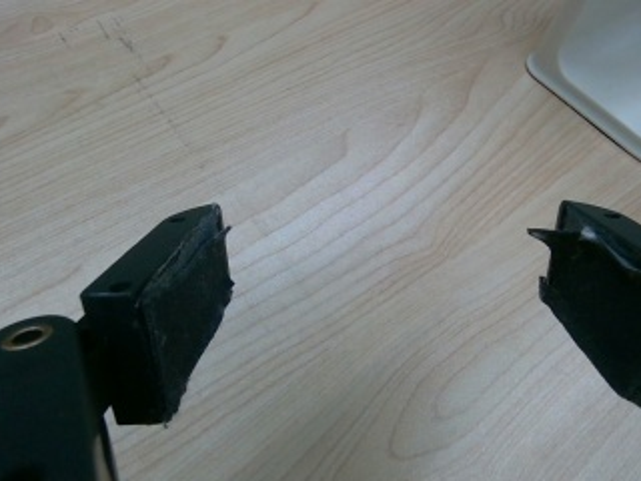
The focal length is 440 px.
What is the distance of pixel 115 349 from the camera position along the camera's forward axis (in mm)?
74

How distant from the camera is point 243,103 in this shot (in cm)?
23.1

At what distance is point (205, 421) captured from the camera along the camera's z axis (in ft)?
0.515

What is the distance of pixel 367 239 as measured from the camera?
19.5 cm

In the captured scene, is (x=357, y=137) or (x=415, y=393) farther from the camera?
(x=357, y=137)

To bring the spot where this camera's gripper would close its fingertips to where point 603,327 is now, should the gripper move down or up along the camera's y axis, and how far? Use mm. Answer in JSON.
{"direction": "down", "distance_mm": 22}

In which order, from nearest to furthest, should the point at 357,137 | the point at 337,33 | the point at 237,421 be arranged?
the point at 237,421 < the point at 357,137 < the point at 337,33

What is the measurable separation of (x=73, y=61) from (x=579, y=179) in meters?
0.274

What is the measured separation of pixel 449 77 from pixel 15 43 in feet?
0.774

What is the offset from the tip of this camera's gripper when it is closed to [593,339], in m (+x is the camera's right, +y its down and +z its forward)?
(0.042, 0.025, -0.021)

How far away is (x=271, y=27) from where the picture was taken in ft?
0.857

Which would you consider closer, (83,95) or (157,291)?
(157,291)

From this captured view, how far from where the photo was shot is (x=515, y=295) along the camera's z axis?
18.4 centimetres

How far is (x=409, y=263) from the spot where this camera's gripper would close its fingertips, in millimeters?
88

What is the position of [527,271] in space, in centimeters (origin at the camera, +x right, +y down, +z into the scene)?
(9.4, 1.4, 19.0)

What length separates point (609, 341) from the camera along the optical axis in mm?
80

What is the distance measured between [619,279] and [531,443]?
10.7 centimetres

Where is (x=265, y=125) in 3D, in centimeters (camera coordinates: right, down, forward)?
(-2.7, -5.8, 22.4)

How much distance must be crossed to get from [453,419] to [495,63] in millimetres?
210

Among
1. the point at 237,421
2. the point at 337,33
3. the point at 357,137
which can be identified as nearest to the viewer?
the point at 237,421

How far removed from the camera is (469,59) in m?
0.257

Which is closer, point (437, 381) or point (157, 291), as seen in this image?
point (157, 291)

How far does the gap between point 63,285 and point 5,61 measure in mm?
137

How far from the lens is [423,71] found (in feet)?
0.820

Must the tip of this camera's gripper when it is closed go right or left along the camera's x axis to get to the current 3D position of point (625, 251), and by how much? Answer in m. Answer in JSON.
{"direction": "right", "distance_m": 0.043}

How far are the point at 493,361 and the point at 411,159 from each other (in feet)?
0.344

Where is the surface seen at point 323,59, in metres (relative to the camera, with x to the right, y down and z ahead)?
(0.002, -0.104, 0.250)
